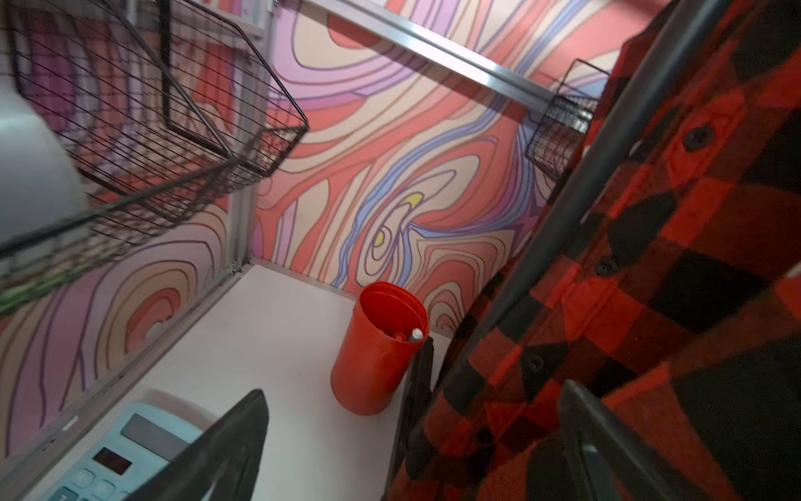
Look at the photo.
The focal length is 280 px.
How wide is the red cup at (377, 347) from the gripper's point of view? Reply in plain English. Best guess: 0.094 meters.
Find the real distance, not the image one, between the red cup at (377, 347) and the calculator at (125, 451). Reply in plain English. approx 0.260 meters
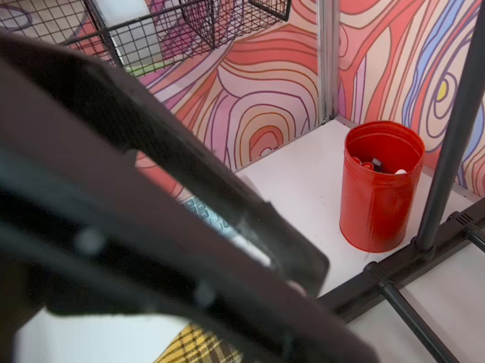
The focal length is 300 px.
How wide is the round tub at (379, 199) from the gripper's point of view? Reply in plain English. Best guess: 0.095 meters.
